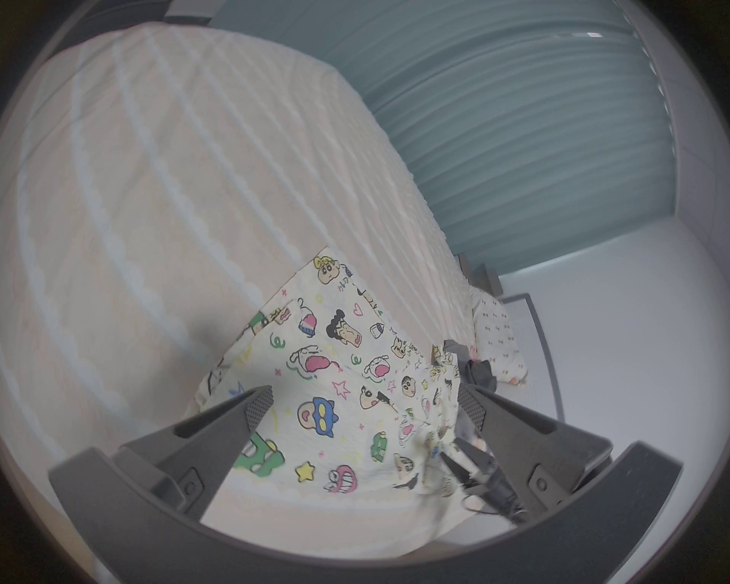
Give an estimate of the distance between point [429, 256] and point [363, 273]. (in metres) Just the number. 0.442
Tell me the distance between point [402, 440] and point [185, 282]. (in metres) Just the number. 0.379
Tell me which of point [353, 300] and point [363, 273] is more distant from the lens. point [363, 273]
